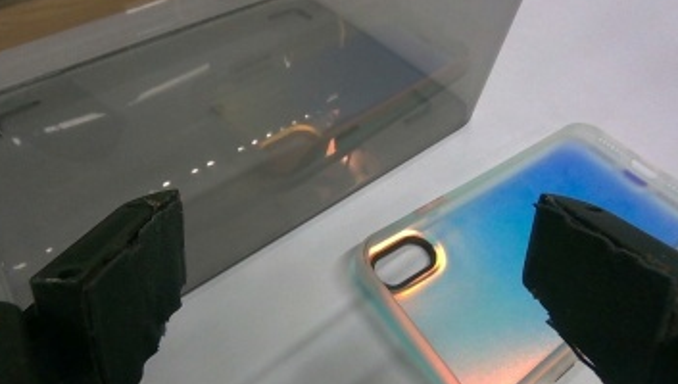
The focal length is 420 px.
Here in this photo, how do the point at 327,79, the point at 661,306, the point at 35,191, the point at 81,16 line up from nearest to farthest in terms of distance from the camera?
the point at 661,306 → the point at 35,191 → the point at 327,79 → the point at 81,16

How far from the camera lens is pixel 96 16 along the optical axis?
27.8cm

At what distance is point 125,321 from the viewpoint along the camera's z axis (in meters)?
0.067

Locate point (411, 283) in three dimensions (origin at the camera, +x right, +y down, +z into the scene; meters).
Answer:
(0.028, 0.035, 0.161)

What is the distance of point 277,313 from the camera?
5.91 inches

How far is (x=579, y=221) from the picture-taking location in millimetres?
82

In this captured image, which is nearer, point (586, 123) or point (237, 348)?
point (237, 348)

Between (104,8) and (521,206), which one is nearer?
(521,206)

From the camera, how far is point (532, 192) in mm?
194

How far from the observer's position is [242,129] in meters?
0.114

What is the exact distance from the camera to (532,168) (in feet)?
0.667

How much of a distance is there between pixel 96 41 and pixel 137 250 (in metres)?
0.233

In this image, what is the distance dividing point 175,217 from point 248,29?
4.5 cm

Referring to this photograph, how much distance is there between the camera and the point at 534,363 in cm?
14.5

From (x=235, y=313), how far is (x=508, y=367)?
0.097m

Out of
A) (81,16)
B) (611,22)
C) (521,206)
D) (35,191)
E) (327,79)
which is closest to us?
(35,191)

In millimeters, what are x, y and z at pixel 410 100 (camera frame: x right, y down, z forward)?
(27, -35, 164)

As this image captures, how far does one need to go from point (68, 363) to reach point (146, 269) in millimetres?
19

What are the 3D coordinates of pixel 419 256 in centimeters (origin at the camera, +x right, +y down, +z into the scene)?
(3.2, 2.6, 16.9)

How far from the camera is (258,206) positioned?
143 mm

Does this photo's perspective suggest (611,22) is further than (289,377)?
Yes

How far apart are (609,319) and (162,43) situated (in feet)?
0.318

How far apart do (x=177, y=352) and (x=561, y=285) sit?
0.119 meters
